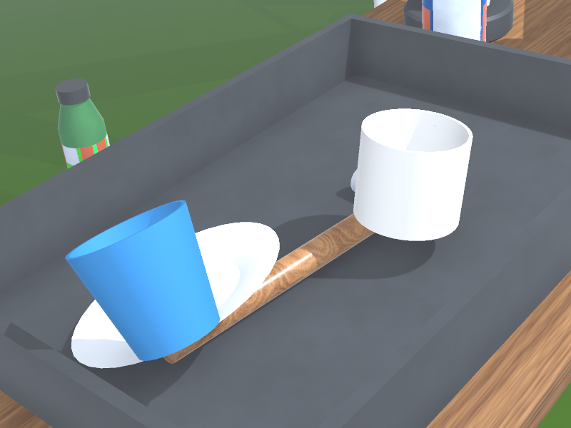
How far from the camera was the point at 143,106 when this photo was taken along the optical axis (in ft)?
8.471

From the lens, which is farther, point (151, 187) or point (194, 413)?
point (151, 187)

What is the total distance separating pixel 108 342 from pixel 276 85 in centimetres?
41.0

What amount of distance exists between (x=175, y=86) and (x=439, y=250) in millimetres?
1966

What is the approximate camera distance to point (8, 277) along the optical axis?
2.670 feet

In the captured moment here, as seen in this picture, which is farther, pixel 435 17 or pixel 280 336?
pixel 435 17

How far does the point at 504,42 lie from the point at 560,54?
0.077 metres

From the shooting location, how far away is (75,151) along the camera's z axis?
86.7 centimetres

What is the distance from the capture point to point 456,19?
1.045 m

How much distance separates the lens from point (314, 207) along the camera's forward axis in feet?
2.892

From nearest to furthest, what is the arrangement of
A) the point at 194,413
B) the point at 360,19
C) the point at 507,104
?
the point at 194,413, the point at 507,104, the point at 360,19

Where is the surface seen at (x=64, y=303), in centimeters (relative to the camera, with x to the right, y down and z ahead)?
(-19.0, 7.7, 79.2)

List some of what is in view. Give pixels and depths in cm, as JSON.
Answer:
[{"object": "mug", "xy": [411, 177], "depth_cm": 72.8}]

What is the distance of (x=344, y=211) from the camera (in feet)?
2.855

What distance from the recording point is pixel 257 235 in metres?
0.749

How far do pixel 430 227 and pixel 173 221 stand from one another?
0.240 meters

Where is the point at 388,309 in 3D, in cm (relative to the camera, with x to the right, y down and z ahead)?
(8.3, 7.7, 74.2)

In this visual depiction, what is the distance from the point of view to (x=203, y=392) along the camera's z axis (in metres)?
0.683
